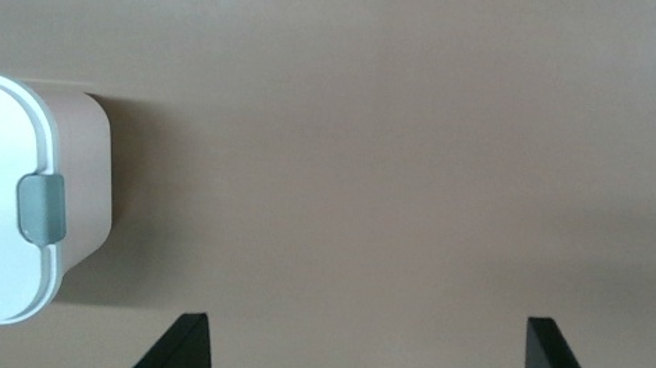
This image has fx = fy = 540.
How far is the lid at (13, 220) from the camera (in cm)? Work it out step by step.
Real size ≈ 22.5 cm
Endpoints: (13, 81), (13, 321)
Size in the image = 321 - 81 = 240 px
Distance = focal length * real size / size in the image = 540 * 22.5 / 240 = 50.6 cm
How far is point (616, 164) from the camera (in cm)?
61.5
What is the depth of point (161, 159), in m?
0.629
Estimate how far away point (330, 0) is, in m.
0.602
